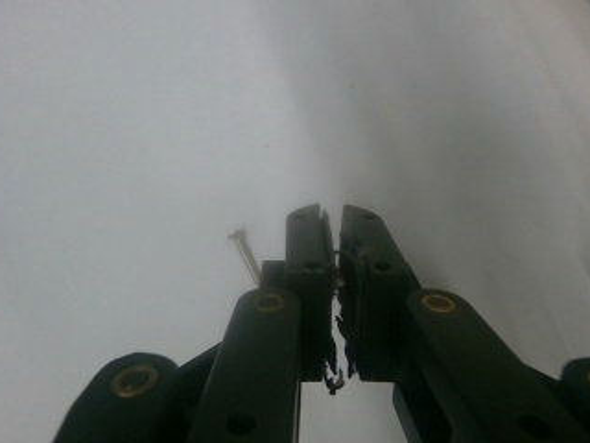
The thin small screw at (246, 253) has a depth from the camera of 162 millimetres.
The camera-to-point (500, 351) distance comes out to 61 millimetres.
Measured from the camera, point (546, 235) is 158 millimetres away.
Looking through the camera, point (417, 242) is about 160 millimetres away.
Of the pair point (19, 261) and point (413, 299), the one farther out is point (19, 261).
